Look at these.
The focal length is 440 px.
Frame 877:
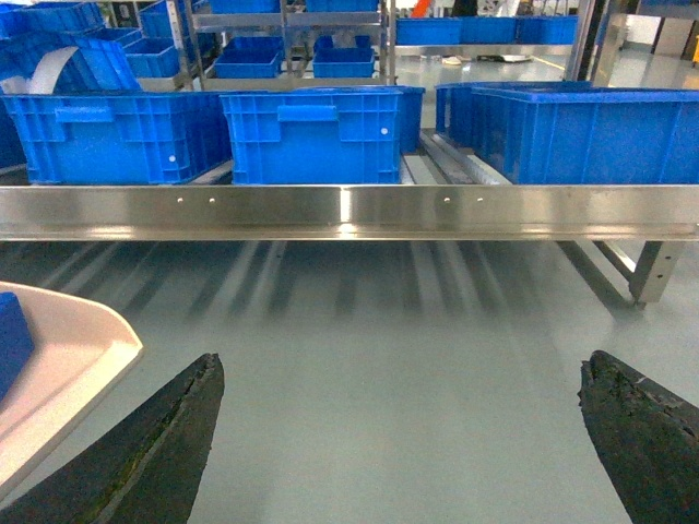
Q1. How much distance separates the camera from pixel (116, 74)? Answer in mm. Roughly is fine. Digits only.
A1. 1443

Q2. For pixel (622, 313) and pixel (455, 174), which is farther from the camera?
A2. pixel (622, 313)

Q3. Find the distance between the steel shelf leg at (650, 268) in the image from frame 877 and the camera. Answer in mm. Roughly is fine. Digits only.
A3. 995

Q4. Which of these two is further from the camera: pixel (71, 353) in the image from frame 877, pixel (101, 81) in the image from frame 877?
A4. pixel (101, 81) in the image from frame 877

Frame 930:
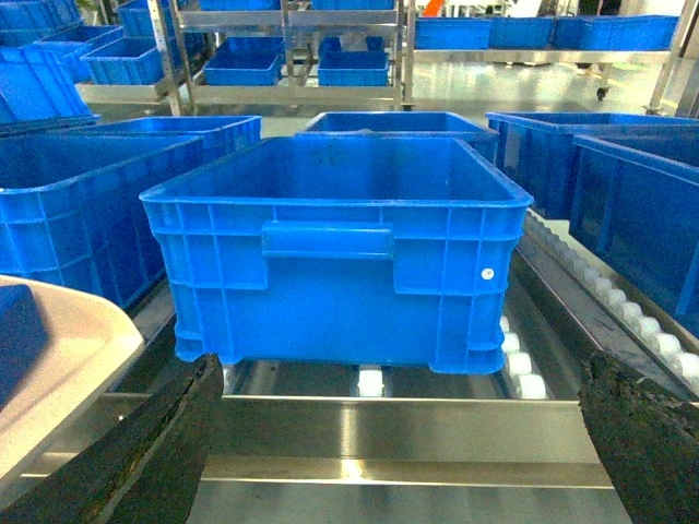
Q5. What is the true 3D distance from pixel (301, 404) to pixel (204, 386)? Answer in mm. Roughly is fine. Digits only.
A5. 269

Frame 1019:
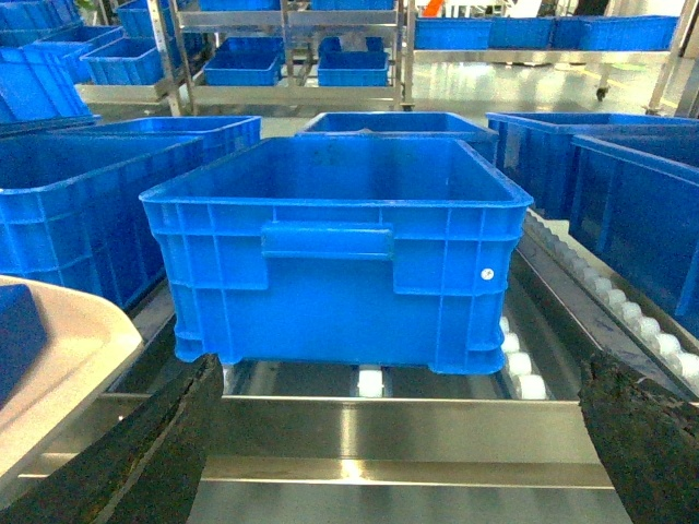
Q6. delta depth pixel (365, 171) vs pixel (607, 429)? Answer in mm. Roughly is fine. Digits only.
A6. 656

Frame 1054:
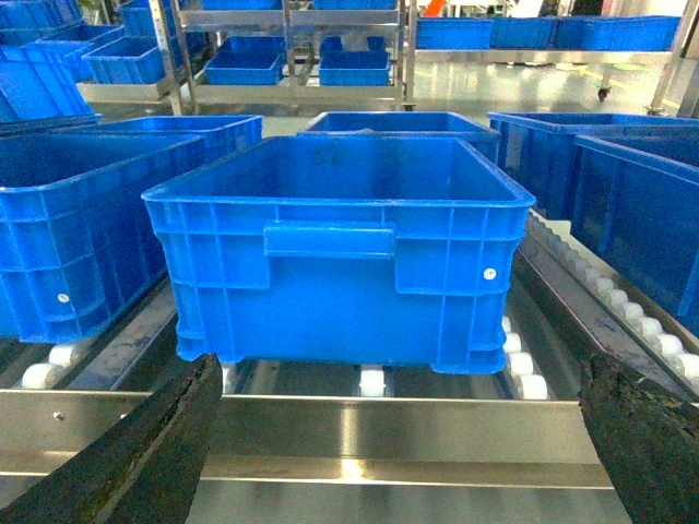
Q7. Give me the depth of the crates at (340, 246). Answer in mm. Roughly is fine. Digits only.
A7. 337

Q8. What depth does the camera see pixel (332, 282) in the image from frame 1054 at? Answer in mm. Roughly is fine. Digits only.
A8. 368

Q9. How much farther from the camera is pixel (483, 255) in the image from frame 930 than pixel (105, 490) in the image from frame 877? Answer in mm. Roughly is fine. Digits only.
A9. 290

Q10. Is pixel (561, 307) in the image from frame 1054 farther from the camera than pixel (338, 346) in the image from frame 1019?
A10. Yes.

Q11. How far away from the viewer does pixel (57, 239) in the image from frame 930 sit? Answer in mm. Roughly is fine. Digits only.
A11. 409

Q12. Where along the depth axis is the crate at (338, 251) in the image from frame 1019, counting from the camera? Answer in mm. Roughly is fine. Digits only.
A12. 340

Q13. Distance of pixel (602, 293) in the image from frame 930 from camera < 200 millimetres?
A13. No.

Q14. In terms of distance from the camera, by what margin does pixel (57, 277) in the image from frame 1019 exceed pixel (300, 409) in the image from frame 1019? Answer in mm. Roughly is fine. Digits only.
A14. 74

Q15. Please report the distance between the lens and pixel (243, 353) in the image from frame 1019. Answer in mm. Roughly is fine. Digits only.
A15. 408

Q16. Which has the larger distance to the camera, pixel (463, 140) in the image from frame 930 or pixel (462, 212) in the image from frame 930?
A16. pixel (463, 140) in the image from frame 930

